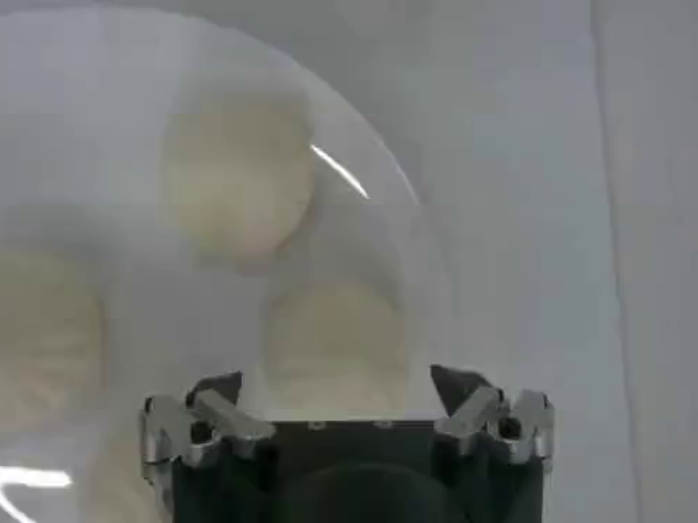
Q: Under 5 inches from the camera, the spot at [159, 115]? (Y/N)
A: N
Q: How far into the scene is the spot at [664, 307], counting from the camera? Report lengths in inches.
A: 14.4
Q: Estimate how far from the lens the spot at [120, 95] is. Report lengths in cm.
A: 22.3
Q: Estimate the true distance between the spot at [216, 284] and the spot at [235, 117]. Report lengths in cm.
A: 9.0
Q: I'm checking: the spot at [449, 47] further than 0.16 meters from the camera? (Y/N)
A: Y
